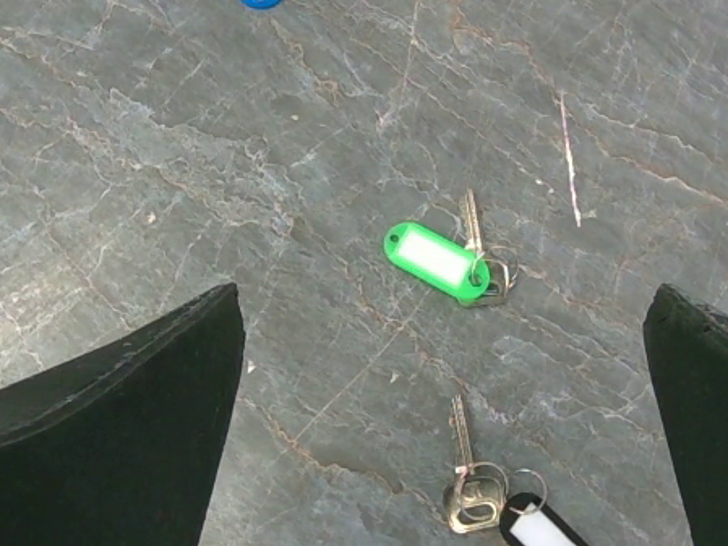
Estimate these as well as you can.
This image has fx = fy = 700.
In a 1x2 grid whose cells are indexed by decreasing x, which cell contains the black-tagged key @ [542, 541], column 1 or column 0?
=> column 0
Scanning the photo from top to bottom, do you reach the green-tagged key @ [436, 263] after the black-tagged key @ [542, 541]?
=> no
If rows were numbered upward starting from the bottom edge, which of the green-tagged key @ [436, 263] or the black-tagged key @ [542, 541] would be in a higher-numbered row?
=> the green-tagged key
